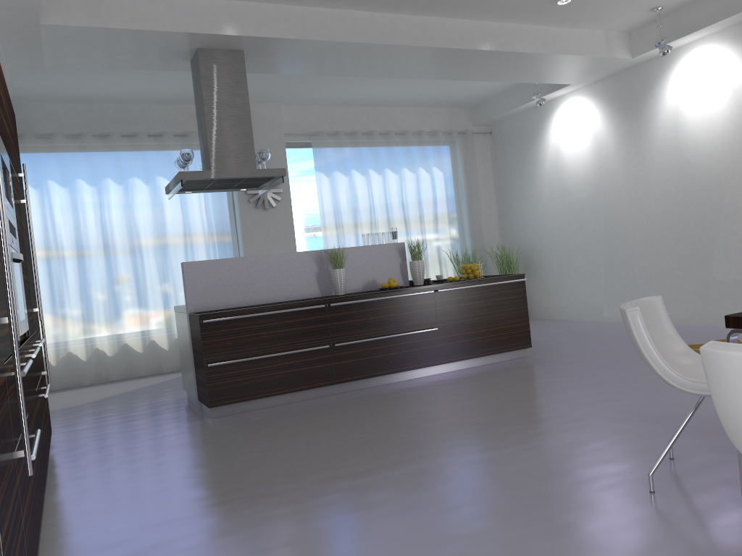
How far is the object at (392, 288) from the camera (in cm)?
619.0
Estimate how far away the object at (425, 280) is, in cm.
683.5
